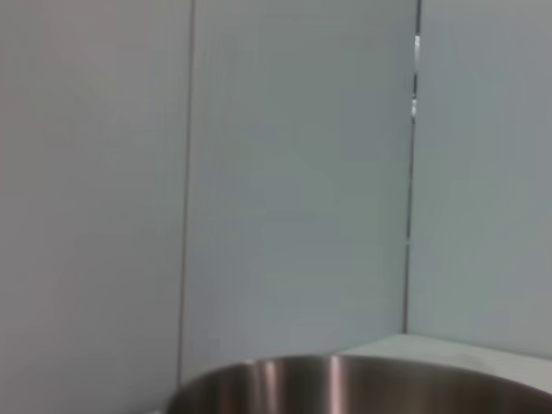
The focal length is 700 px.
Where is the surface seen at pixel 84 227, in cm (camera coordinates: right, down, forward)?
(-15.7, 1.7, 57.8)

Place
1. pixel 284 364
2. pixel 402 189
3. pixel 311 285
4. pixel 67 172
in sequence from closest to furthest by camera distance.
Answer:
1. pixel 284 364
2. pixel 67 172
3. pixel 311 285
4. pixel 402 189

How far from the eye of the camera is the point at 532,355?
92.0 cm

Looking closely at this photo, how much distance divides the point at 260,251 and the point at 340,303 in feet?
0.587

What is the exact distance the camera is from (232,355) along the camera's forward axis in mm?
736

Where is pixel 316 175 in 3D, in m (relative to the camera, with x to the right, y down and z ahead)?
(0.047, -0.037, 0.831)

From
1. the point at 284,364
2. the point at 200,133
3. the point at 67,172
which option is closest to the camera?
the point at 284,364

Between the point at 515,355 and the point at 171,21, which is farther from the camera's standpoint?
the point at 515,355

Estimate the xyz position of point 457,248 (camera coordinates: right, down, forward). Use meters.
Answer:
(0.250, 0.057, 0.987)

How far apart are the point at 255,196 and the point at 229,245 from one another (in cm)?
6.3

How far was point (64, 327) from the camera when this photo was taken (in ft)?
1.875

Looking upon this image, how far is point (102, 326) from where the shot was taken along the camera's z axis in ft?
1.973

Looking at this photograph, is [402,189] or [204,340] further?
[402,189]

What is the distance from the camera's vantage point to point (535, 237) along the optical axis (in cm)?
91.9

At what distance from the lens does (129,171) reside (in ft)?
2.000

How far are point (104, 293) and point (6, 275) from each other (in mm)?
95

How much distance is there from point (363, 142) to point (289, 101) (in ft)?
0.542

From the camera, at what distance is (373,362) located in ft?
1.589

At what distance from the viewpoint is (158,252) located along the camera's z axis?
644mm

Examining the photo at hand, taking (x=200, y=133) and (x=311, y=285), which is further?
(x=311, y=285)

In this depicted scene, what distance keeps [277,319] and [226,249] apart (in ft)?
0.400

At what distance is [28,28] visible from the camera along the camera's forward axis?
52.4 cm

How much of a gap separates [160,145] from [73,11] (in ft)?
0.462
